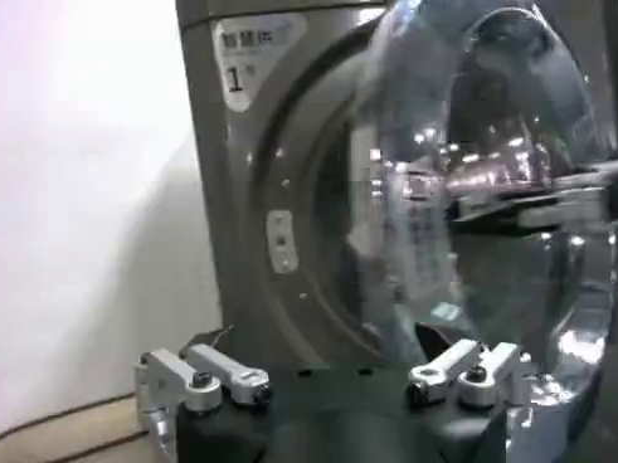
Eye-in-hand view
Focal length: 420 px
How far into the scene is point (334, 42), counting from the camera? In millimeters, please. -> 557 mm.
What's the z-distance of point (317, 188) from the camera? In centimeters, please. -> 59.3 cm.
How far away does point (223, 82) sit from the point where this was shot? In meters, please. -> 0.546 m.
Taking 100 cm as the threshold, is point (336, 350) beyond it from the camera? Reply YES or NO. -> NO.
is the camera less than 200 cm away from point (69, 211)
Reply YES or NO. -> YES.
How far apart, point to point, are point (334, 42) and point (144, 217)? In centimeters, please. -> 102.8 cm.
